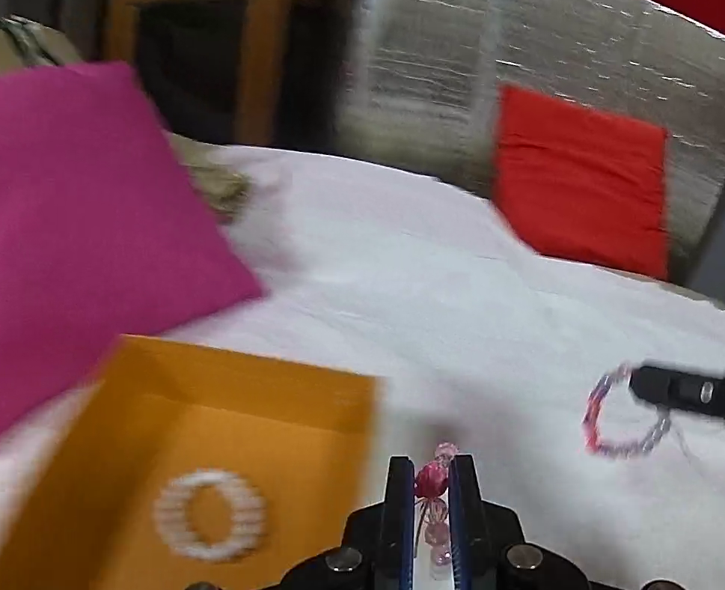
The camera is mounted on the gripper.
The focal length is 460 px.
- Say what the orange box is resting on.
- a white cloth
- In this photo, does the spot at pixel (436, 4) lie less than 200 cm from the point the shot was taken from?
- yes
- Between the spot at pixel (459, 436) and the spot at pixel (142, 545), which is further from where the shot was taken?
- The spot at pixel (459, 436) is further.
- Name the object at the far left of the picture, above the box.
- a magenta cushion
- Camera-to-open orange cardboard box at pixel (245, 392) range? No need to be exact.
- Somewhere near 33 cm.
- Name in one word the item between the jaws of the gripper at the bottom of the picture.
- bracelet
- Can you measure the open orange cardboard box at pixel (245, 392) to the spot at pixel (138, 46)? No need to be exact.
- About 87 cm.
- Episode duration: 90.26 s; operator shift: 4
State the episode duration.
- 90.26 s
